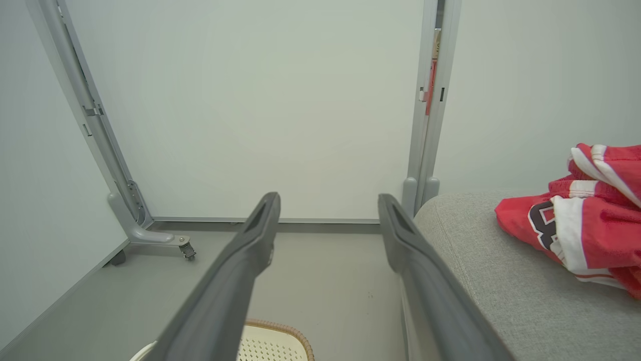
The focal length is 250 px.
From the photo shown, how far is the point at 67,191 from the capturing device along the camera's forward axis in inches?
24.88

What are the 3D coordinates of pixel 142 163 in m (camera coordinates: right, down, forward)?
(-0.615, -0.062, 0.842)

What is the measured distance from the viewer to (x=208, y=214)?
912mm

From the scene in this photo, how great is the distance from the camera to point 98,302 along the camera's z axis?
703mm

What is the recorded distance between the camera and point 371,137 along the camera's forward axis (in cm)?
72.0

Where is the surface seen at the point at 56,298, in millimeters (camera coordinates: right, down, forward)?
(-684, 303, 600)

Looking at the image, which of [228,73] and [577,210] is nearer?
[577,210]

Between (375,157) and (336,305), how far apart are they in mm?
430

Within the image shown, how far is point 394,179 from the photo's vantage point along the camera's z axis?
0.77m

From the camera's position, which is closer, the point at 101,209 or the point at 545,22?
the point at 545,22

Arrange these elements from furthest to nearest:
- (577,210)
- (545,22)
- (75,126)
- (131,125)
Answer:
(131,125)
(75,126)
(545,22)
(577,210)

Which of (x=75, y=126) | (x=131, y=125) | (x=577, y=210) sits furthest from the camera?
(x=131, y=125)

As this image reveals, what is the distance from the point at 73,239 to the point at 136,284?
0.22 metres

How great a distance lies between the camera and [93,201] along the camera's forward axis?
0.70 m

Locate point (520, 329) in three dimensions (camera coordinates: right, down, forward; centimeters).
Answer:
(19.9, 14.6, 23.4)

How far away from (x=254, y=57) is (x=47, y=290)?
796 millimetres

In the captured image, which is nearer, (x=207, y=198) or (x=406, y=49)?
(x=406, y=49)

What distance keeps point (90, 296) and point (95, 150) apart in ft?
1.47

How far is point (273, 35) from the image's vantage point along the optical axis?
628 millimetres

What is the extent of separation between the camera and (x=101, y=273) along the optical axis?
0.81 m

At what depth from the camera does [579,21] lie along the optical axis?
53.5 cm

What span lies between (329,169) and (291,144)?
14.4cm

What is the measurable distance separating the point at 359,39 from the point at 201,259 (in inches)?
32.79
